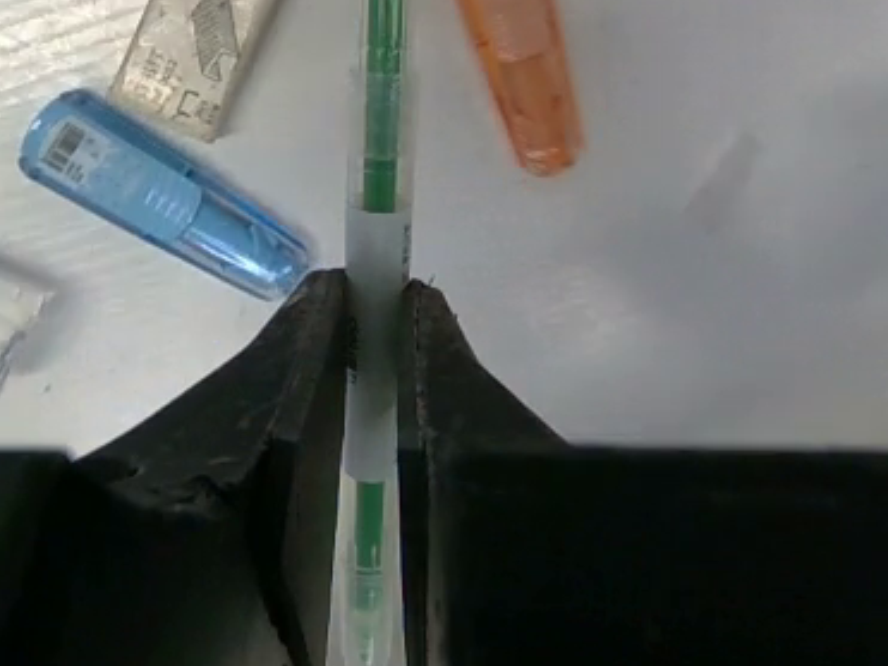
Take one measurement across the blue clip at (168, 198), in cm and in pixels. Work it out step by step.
Actual span ≈ 2.6 cm
Edges: (145, 240), (191, 158)
Span in the image = √((191 − 145)² + (240 − 158)²) = 94 px
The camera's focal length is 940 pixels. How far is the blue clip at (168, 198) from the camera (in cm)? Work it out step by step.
Distance from the camera = focal length × actual span ÷ span in the image = 940 × 2.6 ÷ 94 = 26.0 cm
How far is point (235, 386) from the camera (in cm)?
9.7
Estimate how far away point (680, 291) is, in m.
0.305
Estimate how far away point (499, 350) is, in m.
0.297
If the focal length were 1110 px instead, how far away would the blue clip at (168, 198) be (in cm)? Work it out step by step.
Distance from the camera = focal length × actual span ÷ span in the image = 1110 × 2.6 ÷ 94 = 30.7 cm
